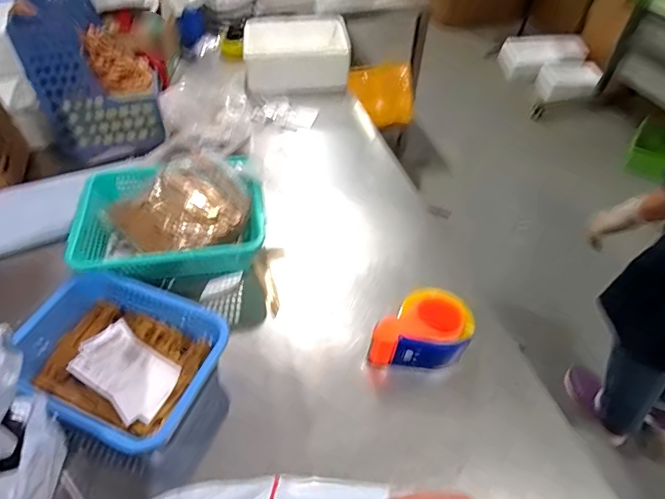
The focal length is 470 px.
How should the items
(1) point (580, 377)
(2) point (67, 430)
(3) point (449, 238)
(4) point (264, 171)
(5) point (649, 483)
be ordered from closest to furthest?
1. (2) point (67, 430)
2. (4) point (264, 171)
3. (5) point (649, 483)
4. (1) point (580, 377)
5. (3) point (449, 238)

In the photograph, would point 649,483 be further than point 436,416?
Yes

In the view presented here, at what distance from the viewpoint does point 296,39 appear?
132.7cm

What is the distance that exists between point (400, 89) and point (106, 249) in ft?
4.416

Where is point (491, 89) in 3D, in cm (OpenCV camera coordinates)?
(82.8, -83.6, 250.0)

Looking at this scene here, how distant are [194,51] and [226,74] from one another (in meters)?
0.269

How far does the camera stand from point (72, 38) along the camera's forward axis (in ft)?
3.127

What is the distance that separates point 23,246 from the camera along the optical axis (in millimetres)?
900

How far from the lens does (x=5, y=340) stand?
528 millimetres

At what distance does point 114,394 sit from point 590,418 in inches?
51.94

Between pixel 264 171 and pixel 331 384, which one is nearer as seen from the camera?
pixel 331 384

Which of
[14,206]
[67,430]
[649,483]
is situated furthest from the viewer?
[649,483]

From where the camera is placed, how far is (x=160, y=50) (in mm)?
1325

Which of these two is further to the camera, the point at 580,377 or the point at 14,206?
the point at 580,377

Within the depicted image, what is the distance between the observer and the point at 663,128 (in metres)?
2.098

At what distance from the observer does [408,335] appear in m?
0.723

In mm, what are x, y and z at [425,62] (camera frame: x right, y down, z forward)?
(525, -1056, 2680)

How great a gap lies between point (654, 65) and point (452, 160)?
881mm

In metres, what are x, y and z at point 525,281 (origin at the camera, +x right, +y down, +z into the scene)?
(0.681, 0.112, 1.694)

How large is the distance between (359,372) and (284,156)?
61.5cm

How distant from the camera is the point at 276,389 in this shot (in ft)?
2.444

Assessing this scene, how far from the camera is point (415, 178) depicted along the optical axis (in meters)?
2.146

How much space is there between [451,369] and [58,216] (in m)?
0.816
